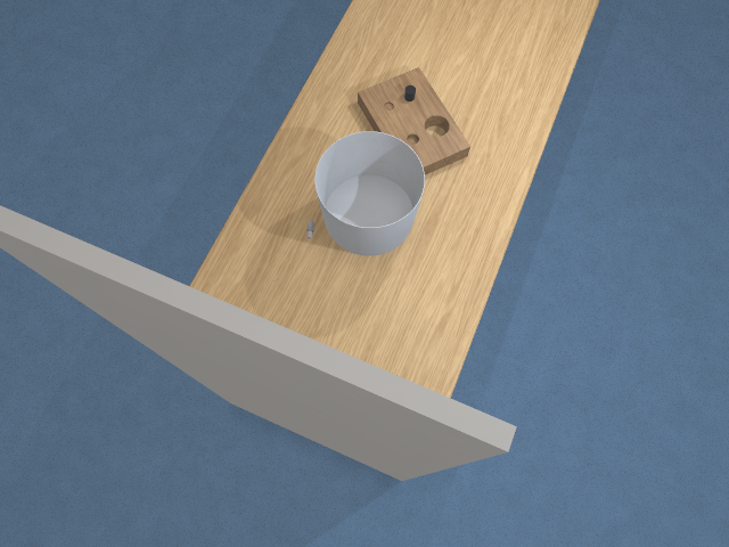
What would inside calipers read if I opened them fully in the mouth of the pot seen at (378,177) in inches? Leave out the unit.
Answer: 7
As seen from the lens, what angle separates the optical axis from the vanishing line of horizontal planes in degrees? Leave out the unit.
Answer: 69
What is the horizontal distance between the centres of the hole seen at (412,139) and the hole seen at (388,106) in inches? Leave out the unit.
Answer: 3
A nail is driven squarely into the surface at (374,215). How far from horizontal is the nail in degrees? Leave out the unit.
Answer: 90
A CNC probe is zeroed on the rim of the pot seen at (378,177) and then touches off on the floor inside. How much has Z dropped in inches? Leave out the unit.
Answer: 5
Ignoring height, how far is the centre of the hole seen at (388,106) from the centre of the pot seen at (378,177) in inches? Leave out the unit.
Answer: 9
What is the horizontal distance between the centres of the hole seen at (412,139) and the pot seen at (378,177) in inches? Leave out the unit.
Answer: 7
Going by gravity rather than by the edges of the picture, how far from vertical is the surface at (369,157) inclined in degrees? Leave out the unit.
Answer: 3
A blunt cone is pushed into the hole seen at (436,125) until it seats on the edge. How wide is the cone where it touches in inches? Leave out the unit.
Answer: 2
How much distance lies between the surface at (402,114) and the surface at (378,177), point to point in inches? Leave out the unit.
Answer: 5
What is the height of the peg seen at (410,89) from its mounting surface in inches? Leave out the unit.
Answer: 1
